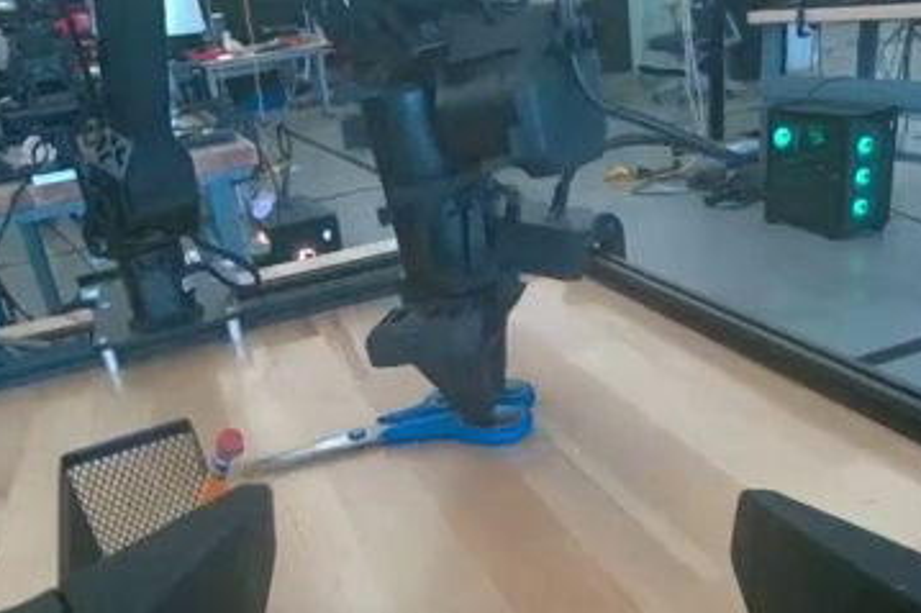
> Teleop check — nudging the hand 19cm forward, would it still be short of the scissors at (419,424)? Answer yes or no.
yes
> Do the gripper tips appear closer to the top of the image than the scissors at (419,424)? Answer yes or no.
no
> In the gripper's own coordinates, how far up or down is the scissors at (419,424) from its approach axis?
0.145m down
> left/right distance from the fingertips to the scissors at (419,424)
0.025m to the left
